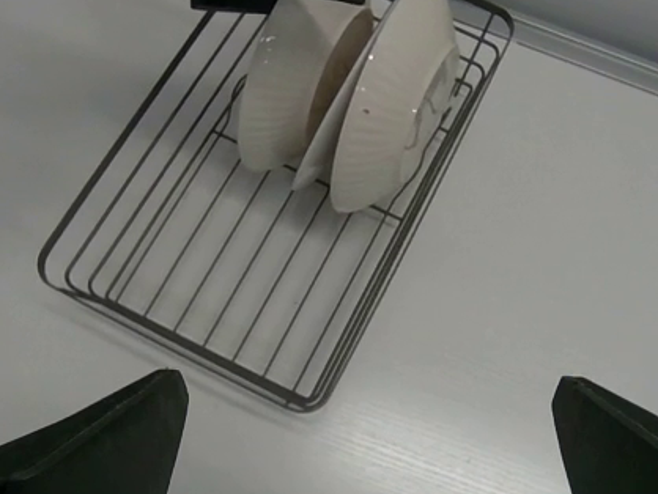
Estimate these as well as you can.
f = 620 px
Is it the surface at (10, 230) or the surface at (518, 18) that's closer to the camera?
the surface at (10, 230)
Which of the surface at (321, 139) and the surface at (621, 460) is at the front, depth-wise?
the surface at (621, 460)
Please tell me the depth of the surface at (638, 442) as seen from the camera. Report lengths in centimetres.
around 9.6 centimetres
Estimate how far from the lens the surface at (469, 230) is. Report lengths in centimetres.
around 60.9 centimetres
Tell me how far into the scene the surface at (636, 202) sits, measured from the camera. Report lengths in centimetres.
around 62.0 centimetres
